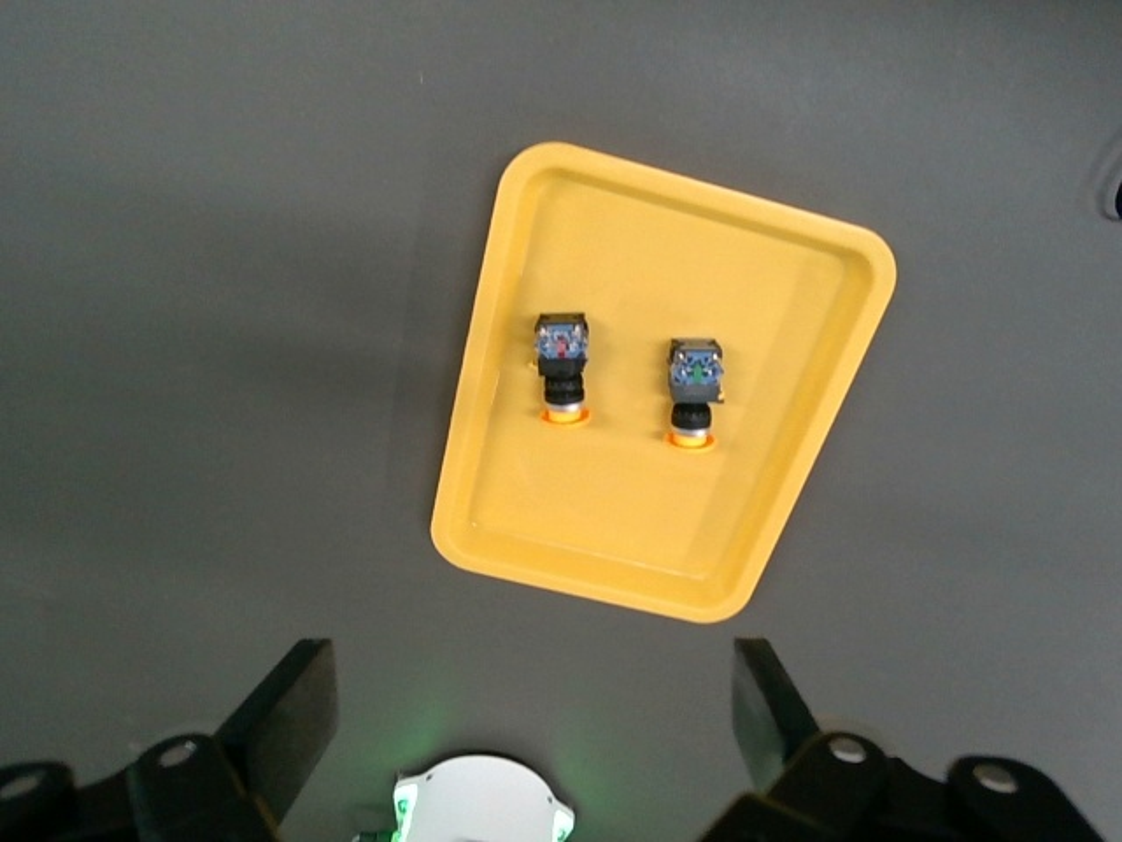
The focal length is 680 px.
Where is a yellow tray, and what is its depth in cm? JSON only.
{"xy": [598, 509], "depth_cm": 55.4}
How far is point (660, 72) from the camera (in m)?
0.418
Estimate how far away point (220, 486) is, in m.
0.561
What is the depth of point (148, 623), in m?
0.627
